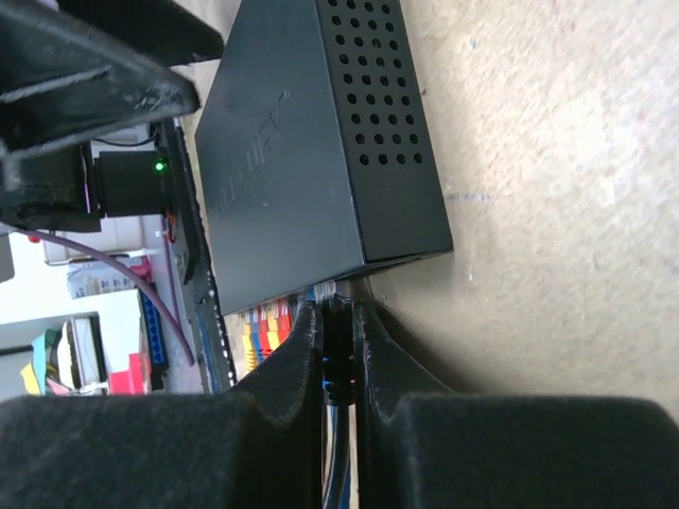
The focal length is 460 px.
| more distant of the spot at (585, 239) / the spot at (10, 30) | the spot at (10, 30) |
| the spot at (402, 144) depth estimate | 0.11m |
| the spot at (94, 366) farther than the spot at (539, 51) by | 2.27m |
| the spot at (539, 51) to the spot at (411, 185) dist | 0.04m |
| distance between the spot at (10, 30) and the spot at (94, 366) | 2.55m |
| camera-to-spot at (411, 185) distance | 0.11m |
